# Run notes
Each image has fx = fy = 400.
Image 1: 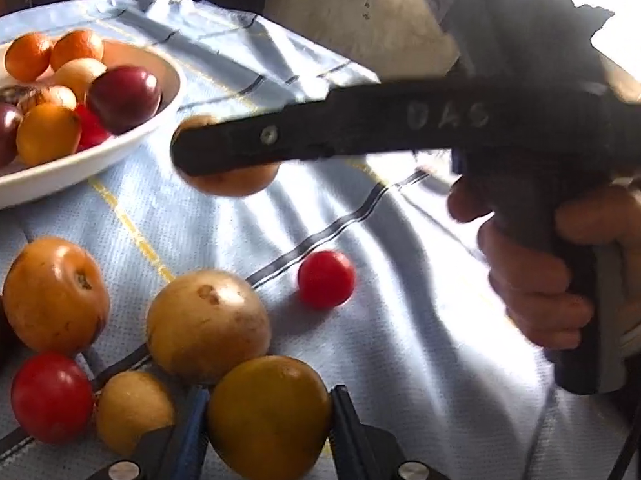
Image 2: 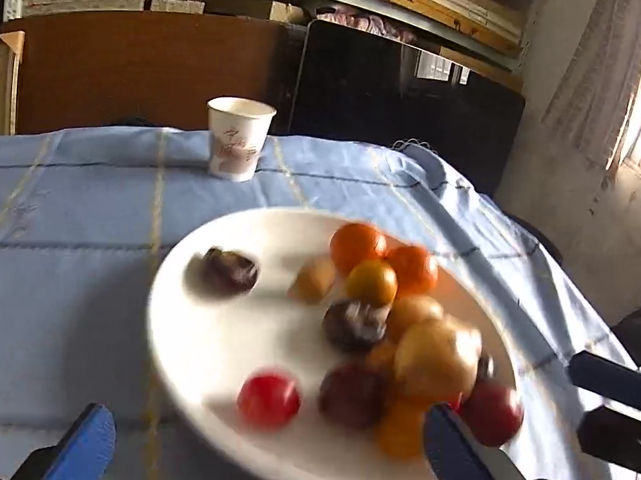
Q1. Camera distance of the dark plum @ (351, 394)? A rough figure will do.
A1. The dark plum @ (351, 394) has a depth from the camera of 20 cm.

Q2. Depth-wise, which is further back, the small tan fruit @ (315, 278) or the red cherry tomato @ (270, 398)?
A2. Seen from the camera, of the small tan fruit @ (315, 278) and the red cherry tomato @ (270, 398) the further one is the small tan fruit.

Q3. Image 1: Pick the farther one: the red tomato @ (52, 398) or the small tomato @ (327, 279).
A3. Between the red tomato @ (52, 398) and the small tomato @ (327, 279), the greater distance from the camera belongs to the small tomato.

